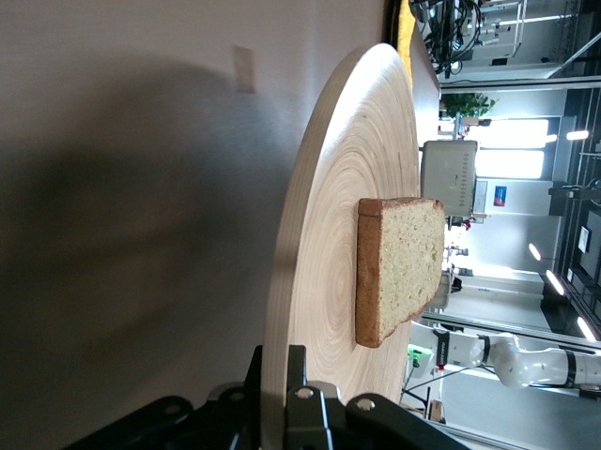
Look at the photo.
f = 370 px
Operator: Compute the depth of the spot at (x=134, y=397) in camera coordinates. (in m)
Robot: That's 0.182 meters.
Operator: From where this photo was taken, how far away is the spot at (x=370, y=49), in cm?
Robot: I'd say 19.0 centimeters.
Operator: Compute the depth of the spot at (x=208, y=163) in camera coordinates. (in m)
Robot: Maybe 0.220 meters.
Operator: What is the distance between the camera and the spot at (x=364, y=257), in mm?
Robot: Roughly 256 millimeters.
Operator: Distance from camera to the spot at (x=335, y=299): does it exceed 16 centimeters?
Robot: Yes.
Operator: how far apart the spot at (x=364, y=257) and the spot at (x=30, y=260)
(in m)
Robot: roughly 0.190 meters
